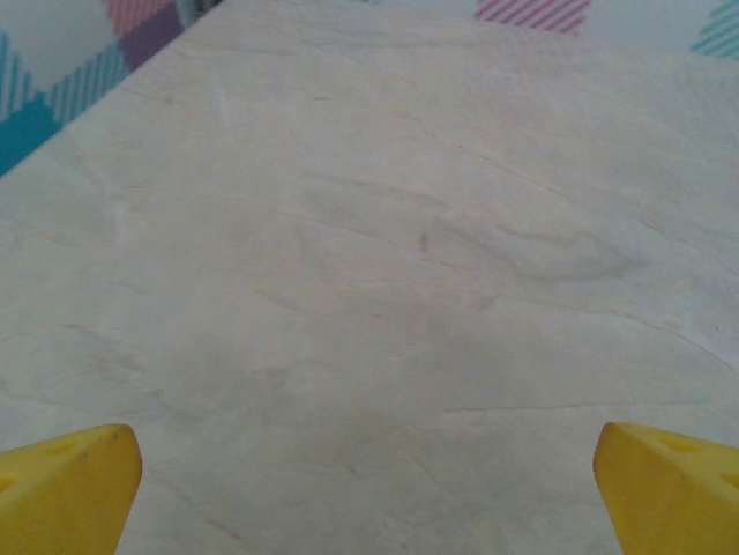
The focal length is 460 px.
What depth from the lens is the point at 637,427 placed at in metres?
0.085

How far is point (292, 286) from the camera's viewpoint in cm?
19.8

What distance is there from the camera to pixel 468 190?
0.789ft

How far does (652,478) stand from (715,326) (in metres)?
0.153

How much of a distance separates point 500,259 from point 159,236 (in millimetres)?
161

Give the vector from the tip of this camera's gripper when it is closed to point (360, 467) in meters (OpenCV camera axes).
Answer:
(-0.001, 0.028, 0.059)

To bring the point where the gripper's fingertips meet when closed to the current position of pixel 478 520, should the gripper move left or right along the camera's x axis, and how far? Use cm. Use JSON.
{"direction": "right", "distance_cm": 3.6}

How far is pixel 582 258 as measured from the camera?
21.3 centimetres

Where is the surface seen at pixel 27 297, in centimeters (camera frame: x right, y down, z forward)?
(-14.3, 0.8, 19.2)

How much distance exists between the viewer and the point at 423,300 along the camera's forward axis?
0.196 m

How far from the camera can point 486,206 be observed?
0.233 meters

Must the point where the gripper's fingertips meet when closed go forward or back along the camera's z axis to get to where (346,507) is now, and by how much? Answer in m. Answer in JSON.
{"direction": "forward", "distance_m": 0.052}

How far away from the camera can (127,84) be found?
0.975 ft

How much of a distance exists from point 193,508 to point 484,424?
10.2cm

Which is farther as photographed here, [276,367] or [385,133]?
[385,133]

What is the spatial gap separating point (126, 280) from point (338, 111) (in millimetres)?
162

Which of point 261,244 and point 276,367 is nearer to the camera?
point 276,367

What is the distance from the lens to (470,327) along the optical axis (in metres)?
0.188

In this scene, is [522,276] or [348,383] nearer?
[348,383]

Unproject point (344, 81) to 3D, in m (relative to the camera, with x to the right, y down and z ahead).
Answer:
(-0.012, -0.134, 0.306)

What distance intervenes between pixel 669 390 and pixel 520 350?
57 millimetres

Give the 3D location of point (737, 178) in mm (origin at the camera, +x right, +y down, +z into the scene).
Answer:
(211, -56, 253)

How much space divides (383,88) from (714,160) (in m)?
0.204

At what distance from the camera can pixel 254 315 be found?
7.43 inches

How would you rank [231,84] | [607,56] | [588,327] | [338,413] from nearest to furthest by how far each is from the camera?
[338,413] → [588,327] → [231,84] → [607,56]

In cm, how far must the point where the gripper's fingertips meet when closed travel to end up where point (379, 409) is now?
7.3

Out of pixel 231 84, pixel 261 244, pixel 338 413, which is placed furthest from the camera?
pixel 231 84
